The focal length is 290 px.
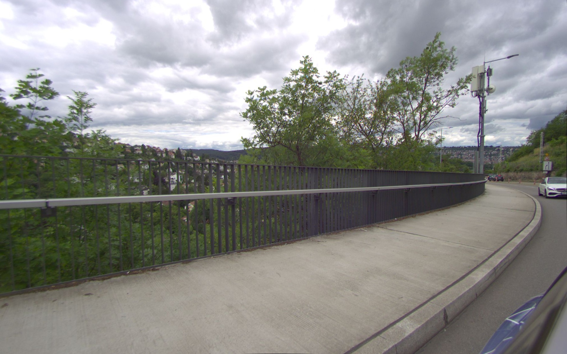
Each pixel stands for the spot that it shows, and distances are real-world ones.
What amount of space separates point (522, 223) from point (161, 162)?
9.39 meters

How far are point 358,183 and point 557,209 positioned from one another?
1212 cm

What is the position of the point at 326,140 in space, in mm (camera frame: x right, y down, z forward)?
(1391, -937, 8676)

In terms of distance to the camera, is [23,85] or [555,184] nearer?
[23,85]

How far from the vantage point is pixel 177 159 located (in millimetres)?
3821

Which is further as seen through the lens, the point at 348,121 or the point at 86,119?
the point at 348,121

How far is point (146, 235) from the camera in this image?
35886 millimetres

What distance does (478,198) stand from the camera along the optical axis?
46.9ft

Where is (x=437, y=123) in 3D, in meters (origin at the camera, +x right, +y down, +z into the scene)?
(8.09, -2.46, 15.04)

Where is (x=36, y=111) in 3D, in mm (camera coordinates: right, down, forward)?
(-3455, -850, 4169)

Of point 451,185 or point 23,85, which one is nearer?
point 23,85

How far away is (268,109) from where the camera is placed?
8619 millimetres

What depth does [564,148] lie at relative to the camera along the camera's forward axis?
2171 inches

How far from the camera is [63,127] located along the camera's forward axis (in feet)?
15.9

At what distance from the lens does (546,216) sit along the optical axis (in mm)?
10545

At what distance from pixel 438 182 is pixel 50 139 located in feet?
33.3

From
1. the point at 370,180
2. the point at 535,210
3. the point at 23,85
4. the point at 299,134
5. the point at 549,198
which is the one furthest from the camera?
the point at 549,198

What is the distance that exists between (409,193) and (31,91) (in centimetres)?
867

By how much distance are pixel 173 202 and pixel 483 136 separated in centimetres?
2650

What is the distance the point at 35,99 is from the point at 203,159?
8.21 ft

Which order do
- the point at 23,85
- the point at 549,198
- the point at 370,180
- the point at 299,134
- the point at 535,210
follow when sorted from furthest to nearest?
the point at 549,198, the point at 535,210, the point at 299,134, the point at 370,180, the point at 23,85

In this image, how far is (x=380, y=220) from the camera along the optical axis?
23.8ft

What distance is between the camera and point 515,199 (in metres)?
14.8
